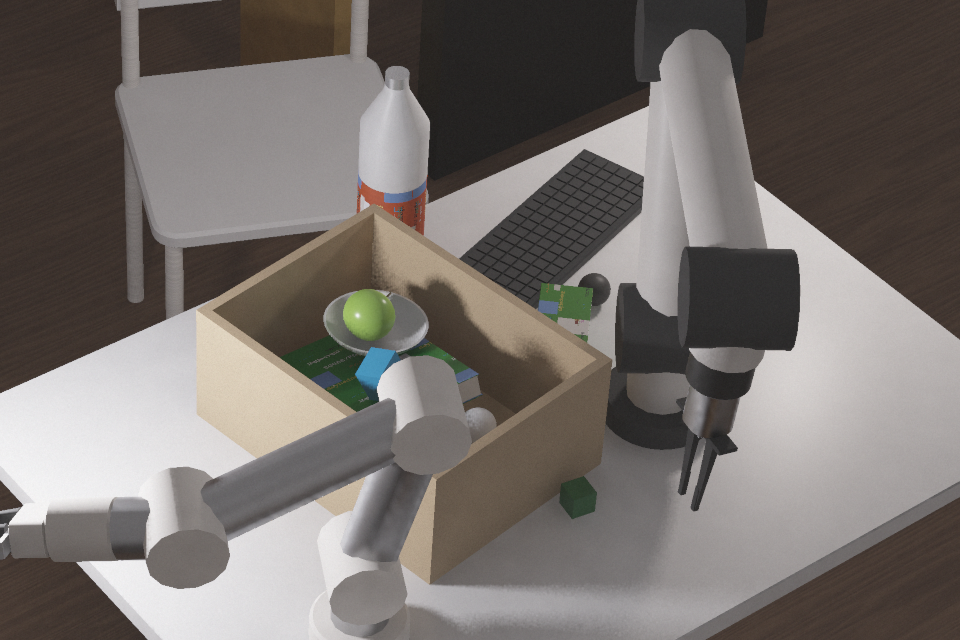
The ball seen at column 597, row 286: less than 3m from camera? Write 1 for yes and 0 for no.
Answer: 0
Let me know the depth of the bottle seen at column 394, row 152. I need it in metres.
Answer: 3.90m
Based on this photo, what's the distance between point column 604, row 386 and the block seen at column 578, row 497, in metres?
Answer: 0.14m
Find the distance between point column 735, row 225 and the camera. I need it in metres.
Answer: 3.39m
